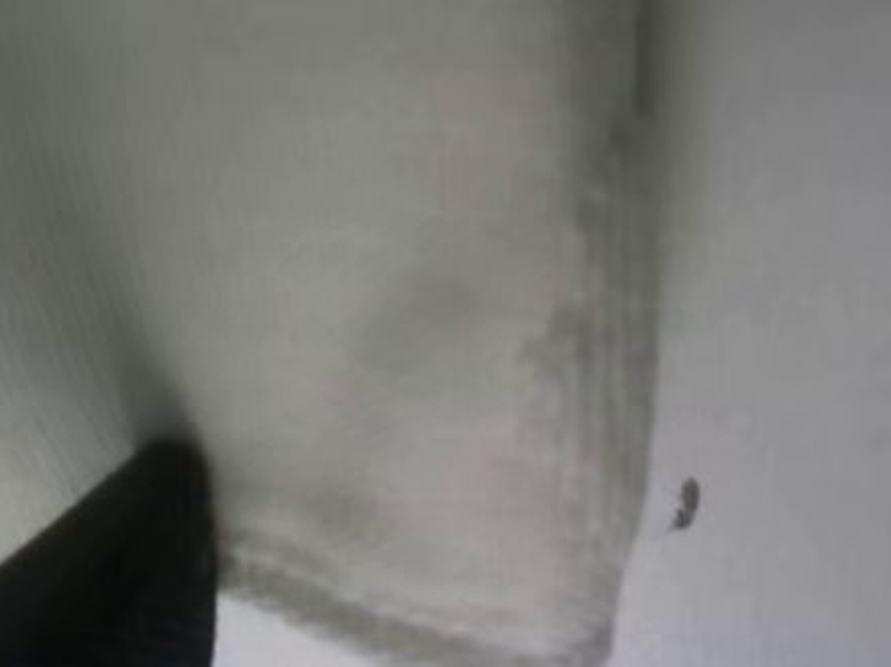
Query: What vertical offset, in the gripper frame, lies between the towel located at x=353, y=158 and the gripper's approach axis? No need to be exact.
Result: Up: 0.04 meters.
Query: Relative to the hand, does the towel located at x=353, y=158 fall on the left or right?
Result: Left.
